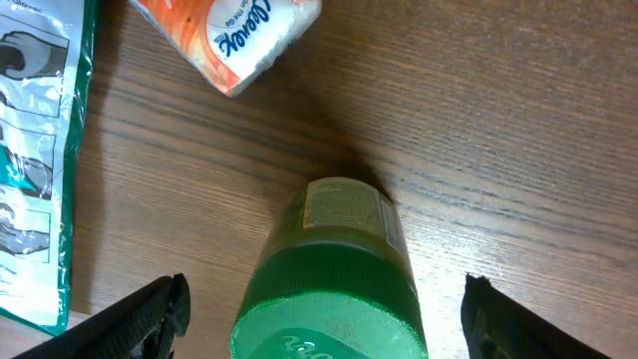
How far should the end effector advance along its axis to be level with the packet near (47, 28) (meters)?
Roughly 0.081 meters
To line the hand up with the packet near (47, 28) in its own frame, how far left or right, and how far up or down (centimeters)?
Left 11.7 centimeters, up 7.3 centimeters
